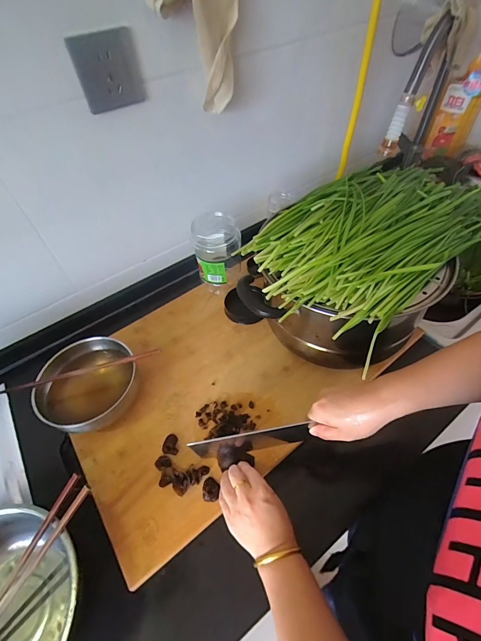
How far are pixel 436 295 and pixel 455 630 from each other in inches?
13.77

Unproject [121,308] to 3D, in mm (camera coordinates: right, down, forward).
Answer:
(-265, -26, 694)

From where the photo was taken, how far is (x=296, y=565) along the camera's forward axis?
1.100 ft

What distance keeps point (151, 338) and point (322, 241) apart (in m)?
0.37

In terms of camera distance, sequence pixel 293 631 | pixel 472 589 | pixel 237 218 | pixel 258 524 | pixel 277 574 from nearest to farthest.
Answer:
pixel 472 589 → pixel 293 631 → pixel 277 574 → pixel 258 524 → pixel 237 218

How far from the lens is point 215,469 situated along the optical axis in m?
0.45

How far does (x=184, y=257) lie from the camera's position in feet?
2.34

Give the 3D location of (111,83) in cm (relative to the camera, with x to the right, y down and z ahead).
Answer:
(-18.8, -34.5, 45.2)

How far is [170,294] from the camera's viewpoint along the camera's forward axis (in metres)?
0.74

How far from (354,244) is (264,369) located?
259 mm

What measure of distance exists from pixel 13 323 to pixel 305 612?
64.7 cm

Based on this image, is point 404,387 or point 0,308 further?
point 0,308

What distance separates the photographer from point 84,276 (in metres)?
0.63

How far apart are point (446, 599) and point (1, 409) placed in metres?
0.66

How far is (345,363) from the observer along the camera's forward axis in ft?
1.62

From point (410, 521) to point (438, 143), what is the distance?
1045mm

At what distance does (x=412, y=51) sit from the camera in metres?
0.79

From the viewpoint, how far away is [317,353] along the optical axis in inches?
19.11

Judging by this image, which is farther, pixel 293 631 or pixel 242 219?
pixel 242 219

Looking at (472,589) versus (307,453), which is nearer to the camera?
(472,589)

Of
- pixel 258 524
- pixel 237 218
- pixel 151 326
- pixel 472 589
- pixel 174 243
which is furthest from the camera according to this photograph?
pixel 237 218

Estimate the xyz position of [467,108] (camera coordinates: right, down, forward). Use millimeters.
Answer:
(651, -608, 891)

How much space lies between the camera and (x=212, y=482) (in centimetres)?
43.9
